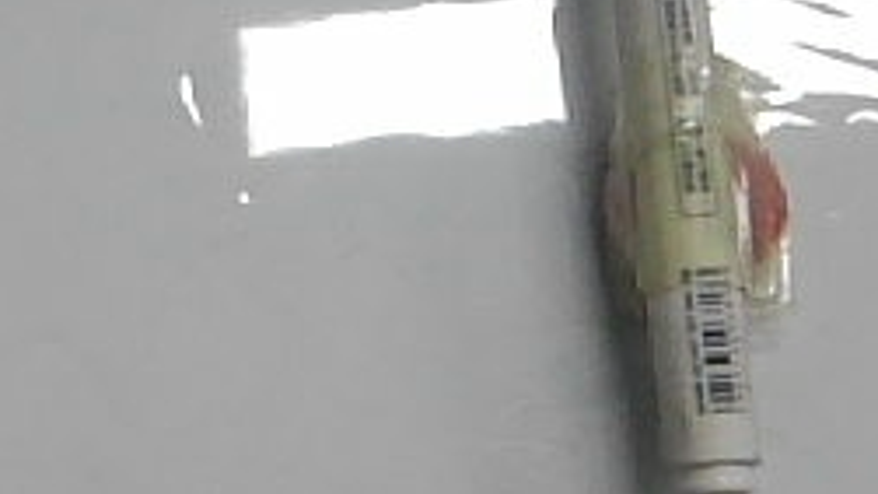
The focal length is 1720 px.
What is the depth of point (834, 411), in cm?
29.2
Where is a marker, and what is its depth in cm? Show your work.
Pixel: (669, 148)
Endpoints: (633, 234), (737, 220)
Apparent size = √((737 - 633)² + (234 - 220)²) = 105 px
True size ≈ 1.7 cm
Depth = focal length · true size / apparent size = 1720 · 1.7 / 105 = 27.8 cm
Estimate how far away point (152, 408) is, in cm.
29.6
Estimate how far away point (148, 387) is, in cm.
29.7
